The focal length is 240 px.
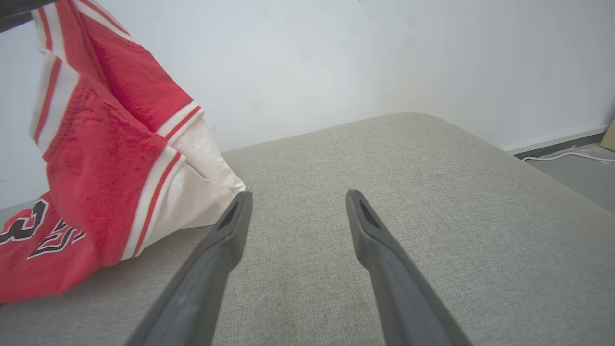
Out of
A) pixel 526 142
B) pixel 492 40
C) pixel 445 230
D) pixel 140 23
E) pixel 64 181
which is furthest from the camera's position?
pixel 526 142

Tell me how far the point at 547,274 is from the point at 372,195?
14.6 cm

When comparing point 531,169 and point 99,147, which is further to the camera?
point 531,169

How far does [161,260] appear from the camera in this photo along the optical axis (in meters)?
0.220

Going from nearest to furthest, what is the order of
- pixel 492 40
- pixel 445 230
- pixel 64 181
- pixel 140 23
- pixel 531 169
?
pixel 64 181, pixel 445 230, pixel 531 169, pixel 140 23, pixel 492 40

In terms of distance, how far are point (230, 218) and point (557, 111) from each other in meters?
0.989

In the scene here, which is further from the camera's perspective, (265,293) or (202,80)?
(202,80)

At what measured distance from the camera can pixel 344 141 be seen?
37.4 cm

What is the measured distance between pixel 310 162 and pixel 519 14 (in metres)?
0.633

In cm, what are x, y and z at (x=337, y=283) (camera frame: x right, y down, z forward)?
(2.4, 8.5, 18.0)

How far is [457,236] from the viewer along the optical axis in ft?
0.644

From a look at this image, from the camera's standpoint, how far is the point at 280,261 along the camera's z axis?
0.659 feet

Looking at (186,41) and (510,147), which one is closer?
(186,41)

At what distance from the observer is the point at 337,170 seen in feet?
0.977

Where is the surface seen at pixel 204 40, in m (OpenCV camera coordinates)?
(-0.199, -0.261, 0.459)

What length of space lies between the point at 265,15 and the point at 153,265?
1.524ft

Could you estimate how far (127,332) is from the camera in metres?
0.171

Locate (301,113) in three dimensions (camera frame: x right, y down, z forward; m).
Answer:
(-0.009, -0.140, 0.563)

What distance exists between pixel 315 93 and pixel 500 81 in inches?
19.33

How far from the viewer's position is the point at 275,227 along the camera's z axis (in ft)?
0.763

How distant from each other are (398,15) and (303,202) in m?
0.475

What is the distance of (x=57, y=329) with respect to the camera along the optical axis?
179 millimetres

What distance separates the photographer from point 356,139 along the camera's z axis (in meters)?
0.370
